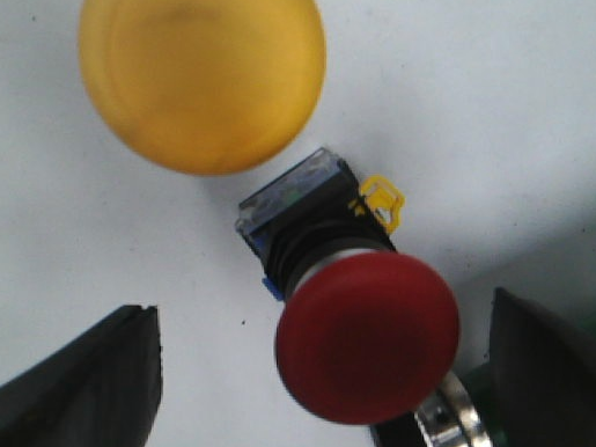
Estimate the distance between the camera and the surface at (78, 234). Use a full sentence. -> The camera is separated from the surface at (78, 234) by 6.8 inches.
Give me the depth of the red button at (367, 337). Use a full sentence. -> The range from the camera to the red button at (367, 337) is 4.4 inches.
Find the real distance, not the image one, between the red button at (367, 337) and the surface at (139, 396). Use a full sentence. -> The surface at (139, 396) lies at a distance from the red button at (367, 337) of about 1.7 inches.
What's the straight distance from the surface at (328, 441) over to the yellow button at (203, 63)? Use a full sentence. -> In the real scene, the surface at (328, 441) and the yellow button at (203, 63) are separated by 6.7 inches, point to point.
